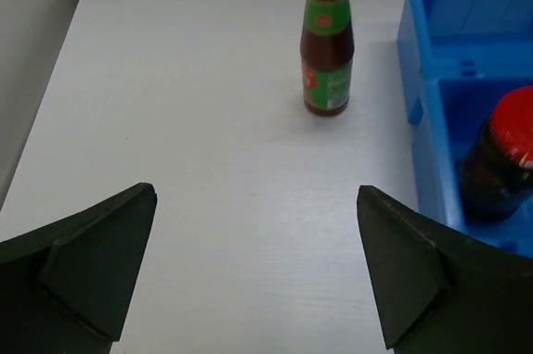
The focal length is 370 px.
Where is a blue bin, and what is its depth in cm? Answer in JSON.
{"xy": [483, 6], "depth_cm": 40.8}
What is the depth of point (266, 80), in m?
0.458
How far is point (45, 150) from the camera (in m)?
0.457
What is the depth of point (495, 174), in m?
0.262
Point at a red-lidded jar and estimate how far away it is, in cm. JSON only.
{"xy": [520, 155], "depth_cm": 23.3}
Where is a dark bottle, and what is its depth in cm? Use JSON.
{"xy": [326, 37], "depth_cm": 31.6}
